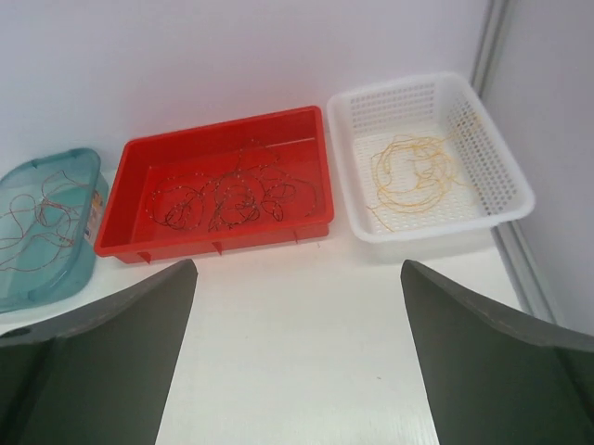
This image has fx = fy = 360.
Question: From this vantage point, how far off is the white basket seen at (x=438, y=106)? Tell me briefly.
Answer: Around 29.6 inches.

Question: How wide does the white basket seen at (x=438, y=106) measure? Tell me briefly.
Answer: Something like 10.8 inches.

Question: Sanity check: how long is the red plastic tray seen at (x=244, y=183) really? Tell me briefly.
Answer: About 17.0 inches, I think.

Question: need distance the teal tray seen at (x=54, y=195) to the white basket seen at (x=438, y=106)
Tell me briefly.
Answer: About 34.9 inches apart.

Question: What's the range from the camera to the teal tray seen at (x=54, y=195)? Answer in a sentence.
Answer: The teal tray seen at (x=54, y=195) sits about 32.8 inches away.

